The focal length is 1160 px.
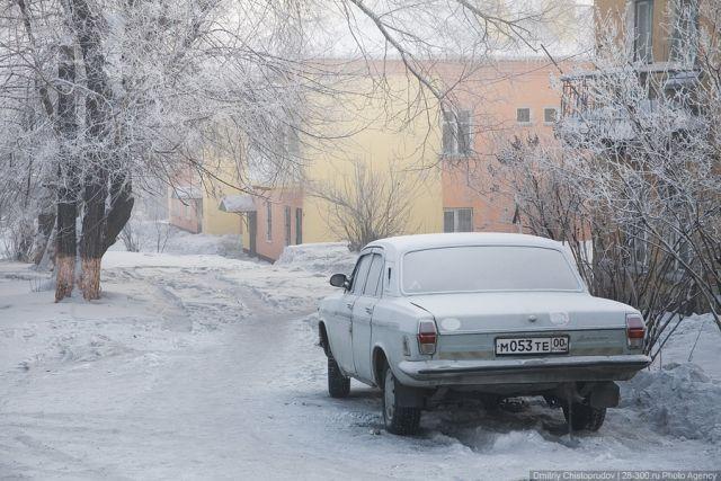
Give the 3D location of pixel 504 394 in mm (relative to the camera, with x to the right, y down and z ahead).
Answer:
(1028, 1105, 8273)

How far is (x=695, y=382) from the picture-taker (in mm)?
9492

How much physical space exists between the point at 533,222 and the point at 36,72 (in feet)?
26.2

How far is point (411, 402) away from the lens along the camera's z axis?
325 inches

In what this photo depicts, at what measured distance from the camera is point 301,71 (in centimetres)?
1845

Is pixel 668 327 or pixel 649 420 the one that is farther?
pixel 668 327

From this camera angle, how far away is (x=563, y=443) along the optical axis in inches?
322

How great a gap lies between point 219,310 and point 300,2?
547 centimetres

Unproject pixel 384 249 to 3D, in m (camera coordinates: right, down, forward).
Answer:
(0.20, 0.08, 9.76)

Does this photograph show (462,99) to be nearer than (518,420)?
No

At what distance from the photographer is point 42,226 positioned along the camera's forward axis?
29.7m

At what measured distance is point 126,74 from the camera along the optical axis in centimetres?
1652

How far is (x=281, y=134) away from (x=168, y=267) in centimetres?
1296

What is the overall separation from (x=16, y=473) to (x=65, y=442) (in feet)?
3.92

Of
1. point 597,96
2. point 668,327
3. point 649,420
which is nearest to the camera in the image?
point 649,420

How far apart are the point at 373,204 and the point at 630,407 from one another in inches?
1003

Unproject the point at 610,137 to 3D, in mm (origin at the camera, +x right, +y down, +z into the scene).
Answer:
(2509, -1031, 11617)

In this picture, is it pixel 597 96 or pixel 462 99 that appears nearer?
pixel 597 96

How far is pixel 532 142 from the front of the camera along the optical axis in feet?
46.5

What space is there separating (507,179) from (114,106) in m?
6.07

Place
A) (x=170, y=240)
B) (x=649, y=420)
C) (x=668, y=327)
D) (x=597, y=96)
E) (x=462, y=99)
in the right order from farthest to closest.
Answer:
(x=170, y=240) → (x=462, y=99) → (x=668, y=327) → (x=597, y=96) → (x=649, y=420)

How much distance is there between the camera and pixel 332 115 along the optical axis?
2133 cm

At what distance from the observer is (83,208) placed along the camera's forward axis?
19547mm
